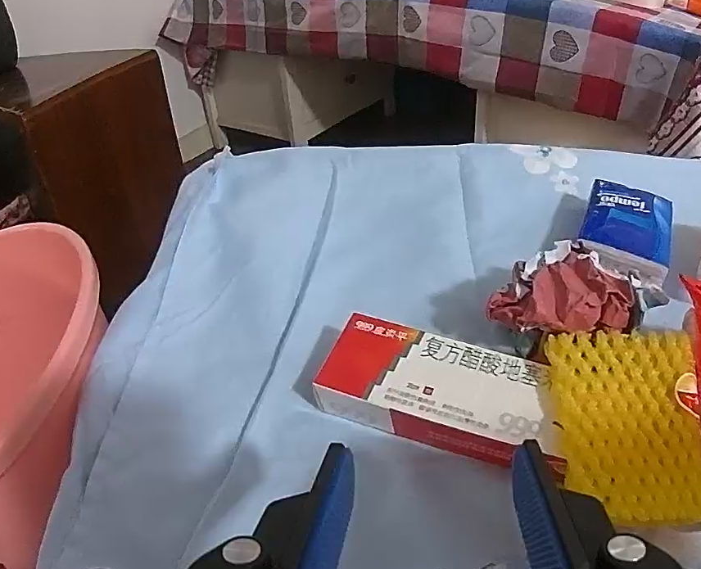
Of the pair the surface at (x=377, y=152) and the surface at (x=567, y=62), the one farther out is the surface at (x=567, y=62).
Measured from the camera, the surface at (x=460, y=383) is 18.8 cm away.
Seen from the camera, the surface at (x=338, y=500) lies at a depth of 10.2 cm.
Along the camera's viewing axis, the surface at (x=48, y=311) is 33.4 cm out.
